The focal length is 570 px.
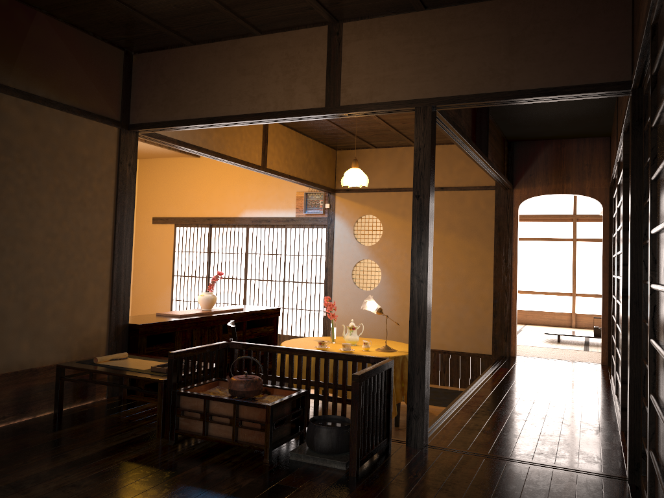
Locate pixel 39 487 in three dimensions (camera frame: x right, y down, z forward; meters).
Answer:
(-1.31, 1.15, 2.58)

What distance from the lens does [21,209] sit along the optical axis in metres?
3.58

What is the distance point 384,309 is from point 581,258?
875 centimetres

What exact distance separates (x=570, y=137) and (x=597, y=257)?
339 inches

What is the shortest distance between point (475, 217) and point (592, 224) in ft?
28.2

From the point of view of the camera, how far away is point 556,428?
3829 mm

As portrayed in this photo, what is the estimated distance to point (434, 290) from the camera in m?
7.27

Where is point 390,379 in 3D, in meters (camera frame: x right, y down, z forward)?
(0.34, 0.85, 3.32)

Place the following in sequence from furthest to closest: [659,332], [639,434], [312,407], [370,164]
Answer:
[370,164]
[312,407]
[639,434]
[659,332]

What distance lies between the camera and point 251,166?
596 cm

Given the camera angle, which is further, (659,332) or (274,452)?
(274,452)

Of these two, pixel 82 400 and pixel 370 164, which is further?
pixel 370 164

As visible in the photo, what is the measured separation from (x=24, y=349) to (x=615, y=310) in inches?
195

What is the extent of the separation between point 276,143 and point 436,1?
333 cm

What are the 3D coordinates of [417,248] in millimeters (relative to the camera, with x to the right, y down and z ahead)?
(507, 93, 3395)

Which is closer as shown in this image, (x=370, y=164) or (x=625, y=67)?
(x=625, y=67)

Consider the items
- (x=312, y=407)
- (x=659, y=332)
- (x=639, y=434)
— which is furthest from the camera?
(x=312, y=407)

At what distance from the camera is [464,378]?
23.1 ft

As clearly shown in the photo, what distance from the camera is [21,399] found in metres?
3.58

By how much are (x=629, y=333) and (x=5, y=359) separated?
3551 mm

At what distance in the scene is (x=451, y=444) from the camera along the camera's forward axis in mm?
3406

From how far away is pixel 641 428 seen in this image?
2833 millimetres

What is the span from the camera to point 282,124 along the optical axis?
6.55 m
